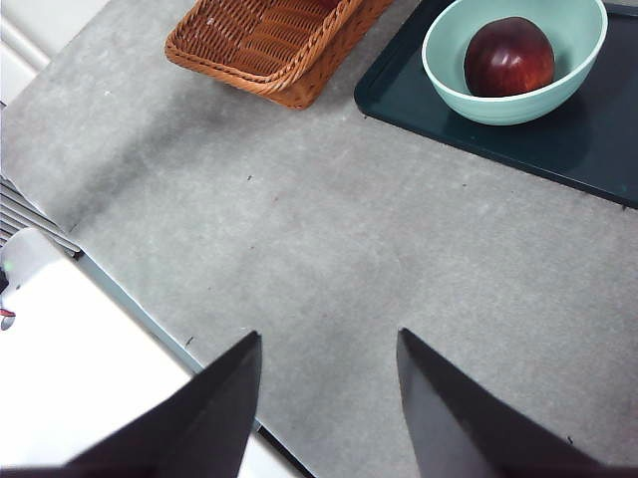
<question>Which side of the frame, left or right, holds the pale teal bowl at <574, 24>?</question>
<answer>Right</answer>
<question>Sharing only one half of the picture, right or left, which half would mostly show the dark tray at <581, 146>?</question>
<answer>Right</answer>
